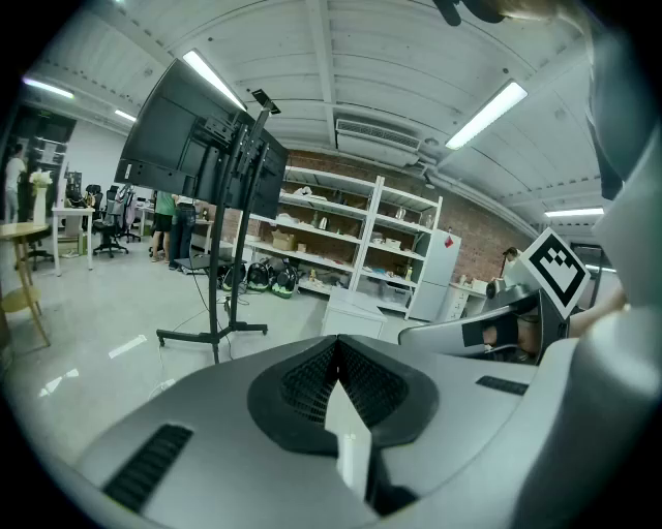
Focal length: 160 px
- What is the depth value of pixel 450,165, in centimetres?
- 224.1 centimetres
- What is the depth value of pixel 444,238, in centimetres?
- 224.8 centimetres
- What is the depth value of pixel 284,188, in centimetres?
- 277.7 centimetres
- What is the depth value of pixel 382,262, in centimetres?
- 292.8 centimetres
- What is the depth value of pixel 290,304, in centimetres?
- 198.8 centimetres
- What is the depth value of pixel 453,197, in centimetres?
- 275.1 centimetres
